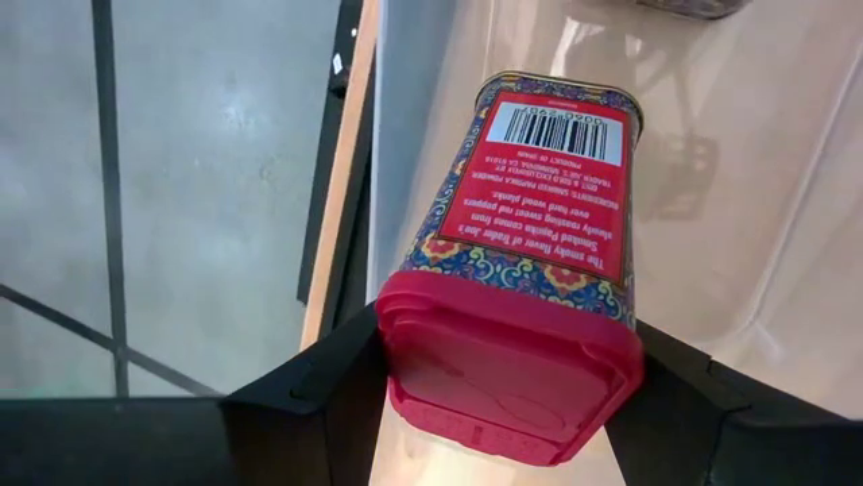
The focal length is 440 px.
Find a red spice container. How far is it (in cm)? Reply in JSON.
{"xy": [507, 316], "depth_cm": 6.8}
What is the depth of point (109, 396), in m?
1.757
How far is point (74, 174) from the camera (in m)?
1.404
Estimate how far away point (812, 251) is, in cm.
15.0
